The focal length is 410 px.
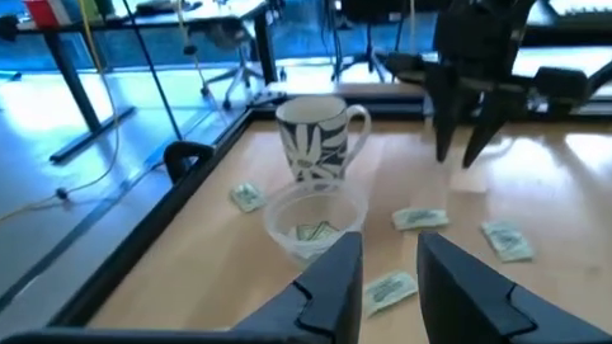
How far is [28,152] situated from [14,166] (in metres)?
0.165

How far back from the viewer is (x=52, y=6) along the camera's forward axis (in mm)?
2066

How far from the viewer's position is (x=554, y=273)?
1.214 ft

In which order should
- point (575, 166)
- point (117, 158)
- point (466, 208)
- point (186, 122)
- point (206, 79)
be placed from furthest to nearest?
point (206, 79), point (186, 122), point (117, 158), point (575, 166), point (466, 208)

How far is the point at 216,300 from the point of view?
1.338 ft

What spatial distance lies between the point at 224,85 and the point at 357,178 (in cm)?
293.3

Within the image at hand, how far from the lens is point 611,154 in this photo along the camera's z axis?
0.516m

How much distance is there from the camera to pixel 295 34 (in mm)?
3520

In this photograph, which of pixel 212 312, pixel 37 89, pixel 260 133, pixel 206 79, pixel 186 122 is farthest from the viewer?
pixel 37 89

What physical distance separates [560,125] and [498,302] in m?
0.650

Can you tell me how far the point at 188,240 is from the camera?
49.3cm

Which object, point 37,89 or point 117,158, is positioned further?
point 37,89

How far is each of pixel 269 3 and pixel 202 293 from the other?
201.5 centimetres

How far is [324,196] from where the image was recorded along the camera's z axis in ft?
1.557

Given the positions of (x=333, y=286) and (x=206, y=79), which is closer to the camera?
(x=333, y=286)

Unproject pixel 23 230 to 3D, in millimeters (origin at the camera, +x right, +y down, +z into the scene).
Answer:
(-1348, 281, 2067)

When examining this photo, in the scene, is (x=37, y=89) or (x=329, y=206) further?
(x=37, y=89)

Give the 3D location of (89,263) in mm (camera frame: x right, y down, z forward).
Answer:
(-907, 386, 1794)

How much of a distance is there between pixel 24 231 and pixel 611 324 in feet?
7.743

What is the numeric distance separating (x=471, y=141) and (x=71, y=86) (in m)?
2.949

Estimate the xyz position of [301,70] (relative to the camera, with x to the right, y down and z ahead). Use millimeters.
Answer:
(-28, -824, 3375)

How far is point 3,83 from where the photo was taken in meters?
4.128

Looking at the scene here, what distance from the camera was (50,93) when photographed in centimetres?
377.6
